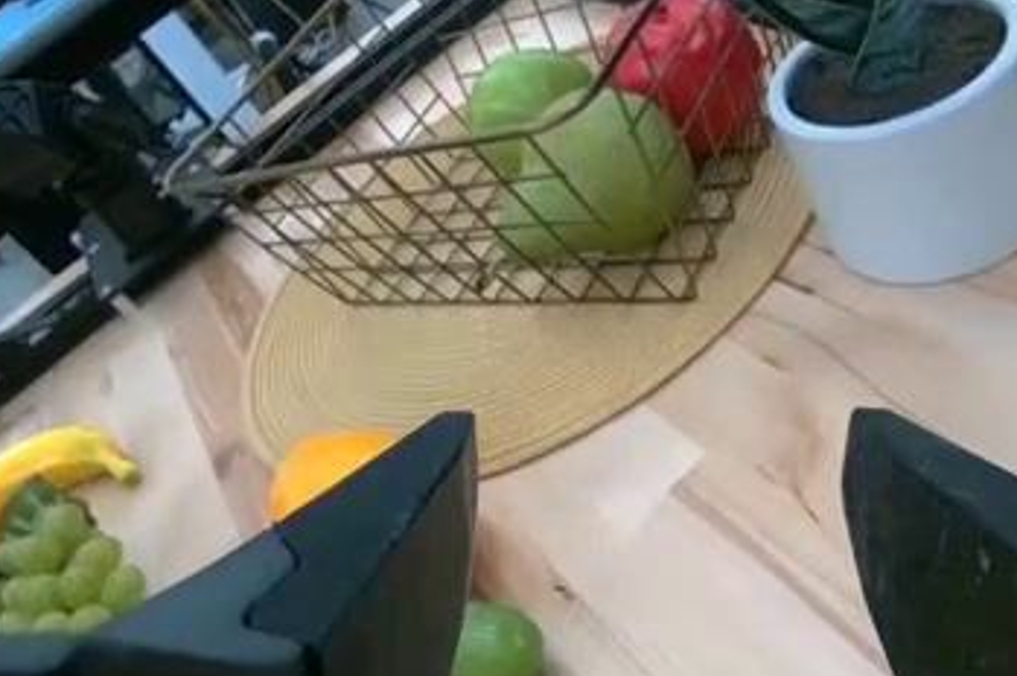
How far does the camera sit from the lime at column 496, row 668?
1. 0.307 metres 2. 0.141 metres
1.
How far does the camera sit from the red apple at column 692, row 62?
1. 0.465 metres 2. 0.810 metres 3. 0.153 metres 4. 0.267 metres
1.
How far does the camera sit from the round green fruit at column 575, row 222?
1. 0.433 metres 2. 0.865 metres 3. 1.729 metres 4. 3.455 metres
1.
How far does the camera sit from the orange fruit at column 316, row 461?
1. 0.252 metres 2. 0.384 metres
2.
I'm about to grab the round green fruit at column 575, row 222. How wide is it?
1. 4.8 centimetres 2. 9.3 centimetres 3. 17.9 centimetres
2.
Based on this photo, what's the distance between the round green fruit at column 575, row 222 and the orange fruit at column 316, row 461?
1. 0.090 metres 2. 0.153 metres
2.
